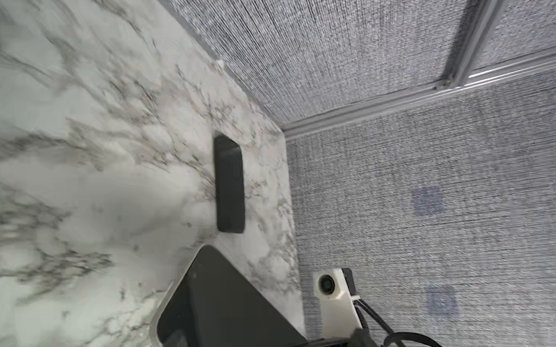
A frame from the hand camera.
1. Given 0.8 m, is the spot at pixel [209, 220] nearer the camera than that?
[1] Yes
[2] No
1
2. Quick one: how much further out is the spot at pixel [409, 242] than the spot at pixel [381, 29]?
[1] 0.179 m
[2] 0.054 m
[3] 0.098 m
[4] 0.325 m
1
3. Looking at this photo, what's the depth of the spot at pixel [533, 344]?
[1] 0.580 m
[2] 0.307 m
1
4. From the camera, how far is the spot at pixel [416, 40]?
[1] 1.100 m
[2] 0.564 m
2
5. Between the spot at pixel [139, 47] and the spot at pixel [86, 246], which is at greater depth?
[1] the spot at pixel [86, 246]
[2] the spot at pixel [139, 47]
2
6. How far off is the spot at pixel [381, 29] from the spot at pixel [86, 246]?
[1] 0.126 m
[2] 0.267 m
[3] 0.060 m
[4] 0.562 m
4
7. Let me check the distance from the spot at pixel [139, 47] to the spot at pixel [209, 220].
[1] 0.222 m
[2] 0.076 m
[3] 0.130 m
1
